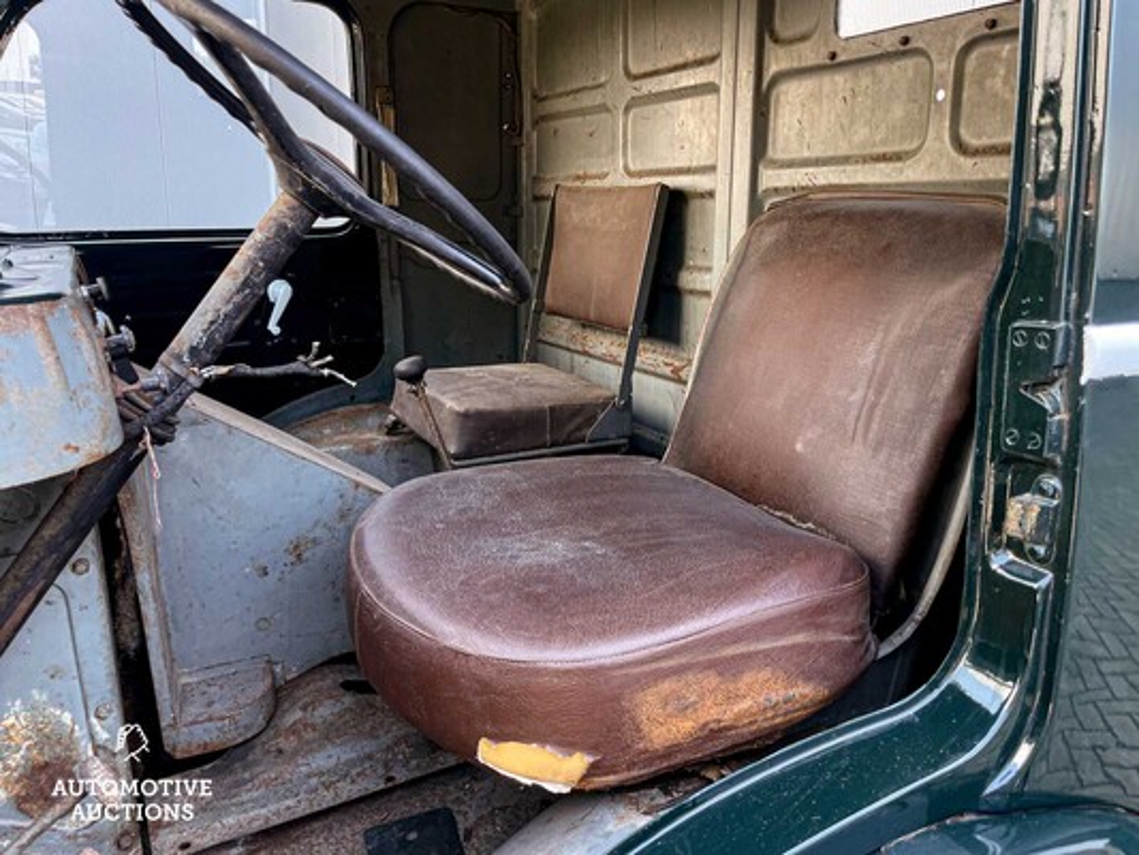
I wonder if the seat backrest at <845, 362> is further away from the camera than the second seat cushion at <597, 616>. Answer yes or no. Yes.
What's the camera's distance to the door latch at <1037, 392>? ~1.08 m.
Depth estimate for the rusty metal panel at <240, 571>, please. ~1.56 m.
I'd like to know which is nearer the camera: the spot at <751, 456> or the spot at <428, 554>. The spot at <428, 554>.
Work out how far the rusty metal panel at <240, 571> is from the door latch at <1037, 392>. ~0.89 m.
